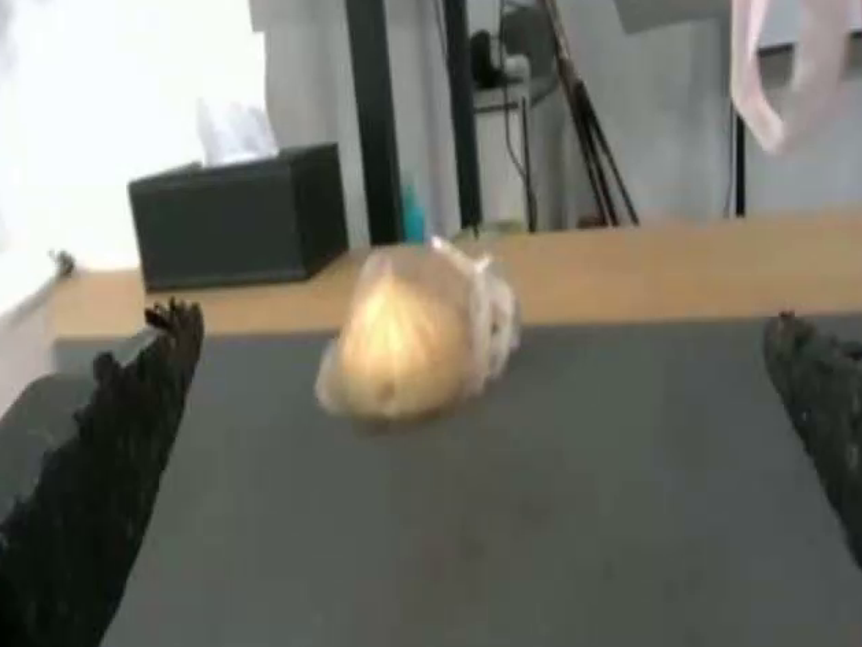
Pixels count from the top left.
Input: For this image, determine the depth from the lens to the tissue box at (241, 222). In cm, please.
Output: 69.2
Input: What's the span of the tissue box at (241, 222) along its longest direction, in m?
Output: 0.224
